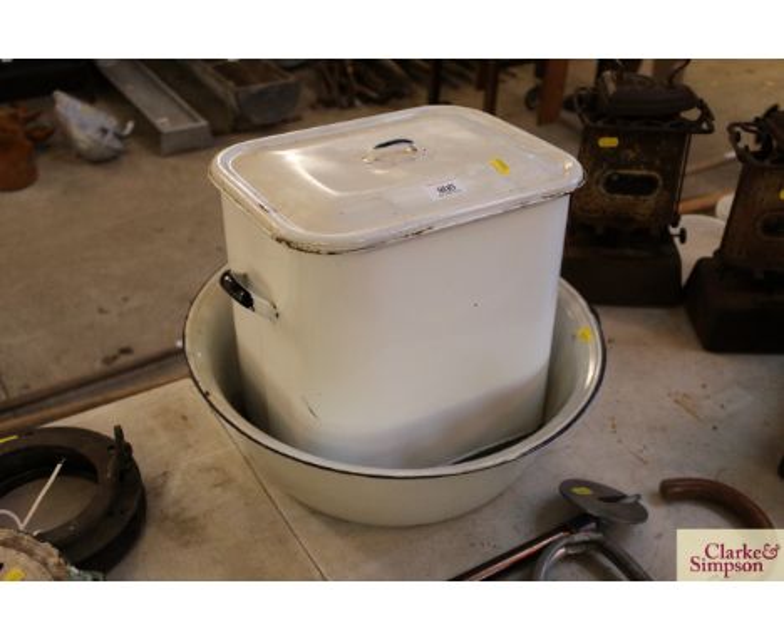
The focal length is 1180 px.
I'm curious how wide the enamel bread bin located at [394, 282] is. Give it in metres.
0.318 m

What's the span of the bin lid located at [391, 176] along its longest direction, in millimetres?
330 mm

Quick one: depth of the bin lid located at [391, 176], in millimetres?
1100 mm

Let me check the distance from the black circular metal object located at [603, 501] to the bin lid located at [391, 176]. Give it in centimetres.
39.3 cm

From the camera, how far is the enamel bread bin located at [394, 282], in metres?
1.058 m

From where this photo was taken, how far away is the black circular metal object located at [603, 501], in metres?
1.192 m

